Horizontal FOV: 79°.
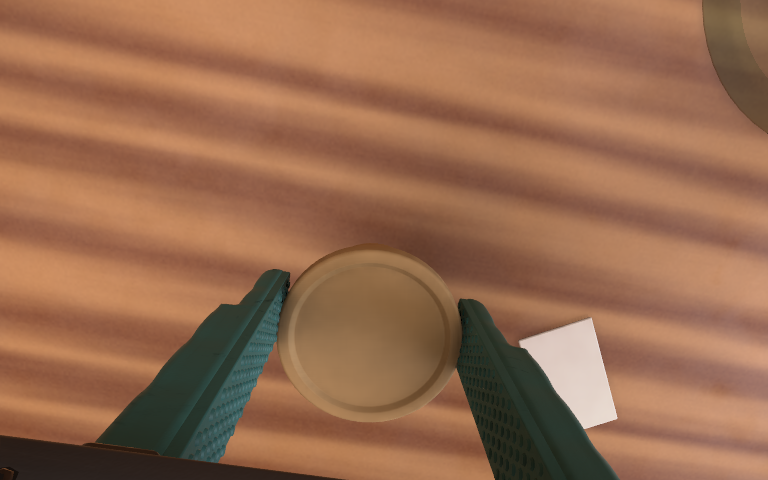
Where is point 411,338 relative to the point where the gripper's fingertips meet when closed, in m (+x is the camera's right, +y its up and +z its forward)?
(0.016, -0.009, -0.018)

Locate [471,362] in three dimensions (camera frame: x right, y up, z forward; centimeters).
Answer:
(3.2, -4.4, 17.0)

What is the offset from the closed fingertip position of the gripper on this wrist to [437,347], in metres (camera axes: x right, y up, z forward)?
(0.027, -0.013, -0.017)

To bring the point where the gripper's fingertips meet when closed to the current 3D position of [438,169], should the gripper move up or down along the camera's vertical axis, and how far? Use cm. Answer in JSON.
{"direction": "up", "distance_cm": 7.4}

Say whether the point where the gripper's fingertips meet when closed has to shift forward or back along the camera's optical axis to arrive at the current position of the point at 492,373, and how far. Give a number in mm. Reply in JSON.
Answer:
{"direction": "back", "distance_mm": 62}

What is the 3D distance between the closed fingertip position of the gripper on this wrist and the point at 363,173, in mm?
106

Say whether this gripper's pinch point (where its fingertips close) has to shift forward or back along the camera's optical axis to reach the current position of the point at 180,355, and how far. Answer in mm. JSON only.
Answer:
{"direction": "back", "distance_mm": 86}

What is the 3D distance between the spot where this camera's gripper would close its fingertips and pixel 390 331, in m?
0.021

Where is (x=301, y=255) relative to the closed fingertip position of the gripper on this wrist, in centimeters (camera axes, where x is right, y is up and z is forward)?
(-4.6, 2.1, 8.9)

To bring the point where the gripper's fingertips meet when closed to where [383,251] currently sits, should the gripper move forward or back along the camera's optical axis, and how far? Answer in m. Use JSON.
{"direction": "back", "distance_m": 0.027}

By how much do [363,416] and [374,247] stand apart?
7.1 centimetres

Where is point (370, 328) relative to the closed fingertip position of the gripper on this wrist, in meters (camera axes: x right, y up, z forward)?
(0.000, -0.004, -0.019)

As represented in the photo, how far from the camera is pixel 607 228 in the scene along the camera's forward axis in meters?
0.295

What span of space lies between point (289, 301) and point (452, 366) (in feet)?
0.230

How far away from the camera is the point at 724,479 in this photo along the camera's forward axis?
340 millimetres

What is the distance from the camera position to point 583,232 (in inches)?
11.62

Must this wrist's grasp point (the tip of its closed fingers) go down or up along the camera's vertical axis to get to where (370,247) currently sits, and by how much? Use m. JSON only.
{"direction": "up", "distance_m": 0.028}

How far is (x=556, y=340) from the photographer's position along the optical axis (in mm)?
310

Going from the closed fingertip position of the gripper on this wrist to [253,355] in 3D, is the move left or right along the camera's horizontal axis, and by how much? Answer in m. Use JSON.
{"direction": "left", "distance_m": 0.034}

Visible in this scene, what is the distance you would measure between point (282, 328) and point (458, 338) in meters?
0.070
